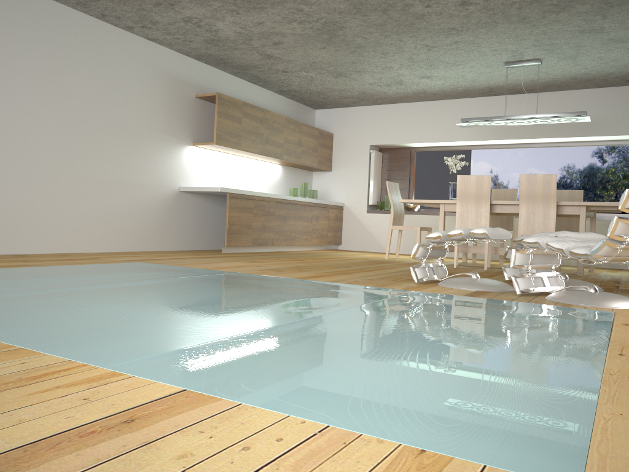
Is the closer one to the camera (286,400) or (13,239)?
(286,400)

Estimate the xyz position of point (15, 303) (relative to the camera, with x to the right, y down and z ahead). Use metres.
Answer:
(-1.27, 0.36, 2.31)

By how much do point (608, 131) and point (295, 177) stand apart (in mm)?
4692

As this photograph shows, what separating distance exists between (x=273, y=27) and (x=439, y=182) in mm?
4310

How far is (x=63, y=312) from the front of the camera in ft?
7.10

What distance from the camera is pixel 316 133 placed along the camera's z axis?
8.97 m

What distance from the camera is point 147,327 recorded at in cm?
195

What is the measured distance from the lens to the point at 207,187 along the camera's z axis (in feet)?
21.6

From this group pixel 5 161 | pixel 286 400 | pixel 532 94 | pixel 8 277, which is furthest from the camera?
pixel 532 94

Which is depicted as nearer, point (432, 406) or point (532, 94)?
point (432, 406)

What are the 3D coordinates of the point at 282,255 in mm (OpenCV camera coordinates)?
(-390, 448, 6716)

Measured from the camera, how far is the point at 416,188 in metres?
9.15

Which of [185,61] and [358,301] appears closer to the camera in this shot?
[358,301]

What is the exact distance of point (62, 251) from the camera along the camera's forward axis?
5447 mm

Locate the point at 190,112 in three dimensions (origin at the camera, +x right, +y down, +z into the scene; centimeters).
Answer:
(-158, -136, 695)

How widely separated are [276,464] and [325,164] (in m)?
8.49

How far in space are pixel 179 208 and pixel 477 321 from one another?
507 cm

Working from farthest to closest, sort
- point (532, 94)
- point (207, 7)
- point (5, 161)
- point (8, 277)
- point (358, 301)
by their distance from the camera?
point (532, 94) → point (207, 7) → point (5, 161) → point (8, 277) → point (358, 301)

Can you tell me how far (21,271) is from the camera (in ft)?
11.8

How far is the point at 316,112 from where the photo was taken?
968 centimetres

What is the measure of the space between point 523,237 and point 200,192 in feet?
13.5

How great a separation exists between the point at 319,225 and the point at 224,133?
240 centimetres

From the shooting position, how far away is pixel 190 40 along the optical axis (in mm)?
6265
